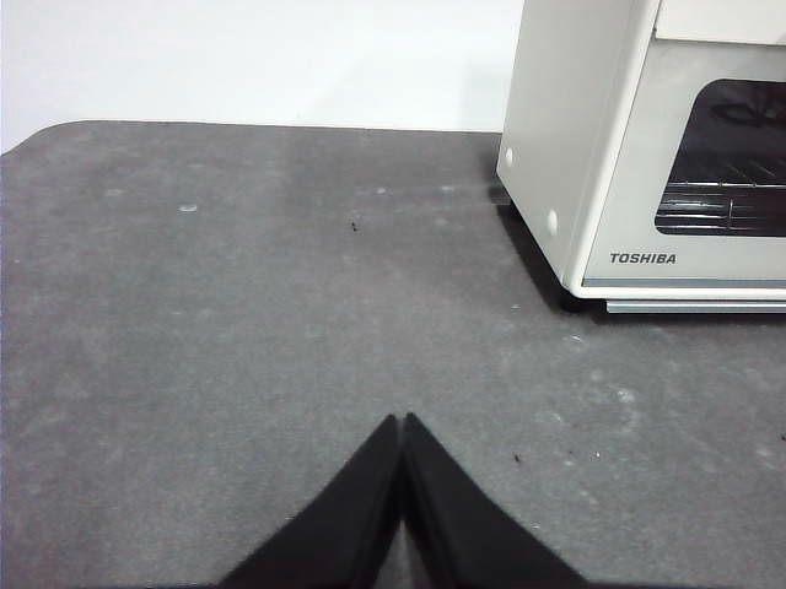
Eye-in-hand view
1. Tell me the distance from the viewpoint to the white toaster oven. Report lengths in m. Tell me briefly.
Looks like 0.298 m.
